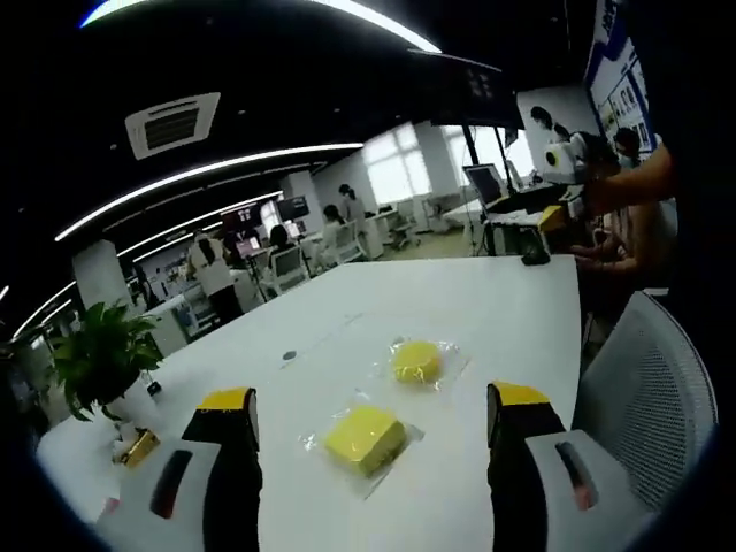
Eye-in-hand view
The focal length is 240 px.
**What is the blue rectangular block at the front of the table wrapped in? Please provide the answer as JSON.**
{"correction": "The rectangular block is yellow, not blue.", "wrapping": "clear plastic"}

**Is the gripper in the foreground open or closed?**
The gripper is open.

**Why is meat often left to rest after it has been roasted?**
Resting allows the juices to redistribute, so that the meat stays moist when it is carved.

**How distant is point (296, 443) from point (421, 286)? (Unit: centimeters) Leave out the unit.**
58.7

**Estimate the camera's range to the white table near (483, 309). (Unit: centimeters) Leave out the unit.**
52.4

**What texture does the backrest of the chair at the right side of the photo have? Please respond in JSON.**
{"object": "chair backrest", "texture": "mesh"}

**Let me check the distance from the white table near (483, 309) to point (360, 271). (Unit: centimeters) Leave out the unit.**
68.9

